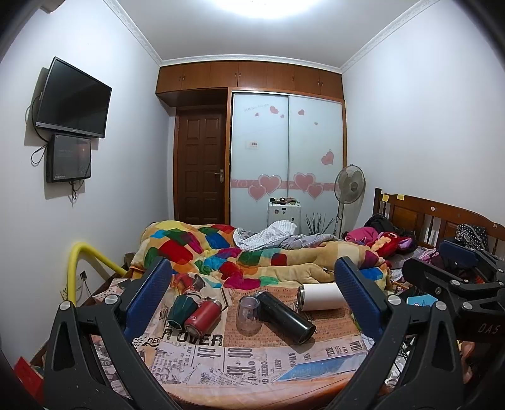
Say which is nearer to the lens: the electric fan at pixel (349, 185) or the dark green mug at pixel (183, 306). dark green mug
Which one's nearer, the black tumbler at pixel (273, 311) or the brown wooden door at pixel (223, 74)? black tumbler
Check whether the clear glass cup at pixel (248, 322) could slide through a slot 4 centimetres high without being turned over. No
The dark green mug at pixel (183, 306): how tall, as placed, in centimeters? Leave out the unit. 7
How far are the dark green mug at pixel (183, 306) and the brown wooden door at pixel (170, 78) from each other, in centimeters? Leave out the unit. 272
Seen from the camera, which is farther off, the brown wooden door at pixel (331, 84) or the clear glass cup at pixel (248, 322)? brown wooden door
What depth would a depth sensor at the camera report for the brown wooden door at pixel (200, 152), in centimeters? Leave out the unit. 289
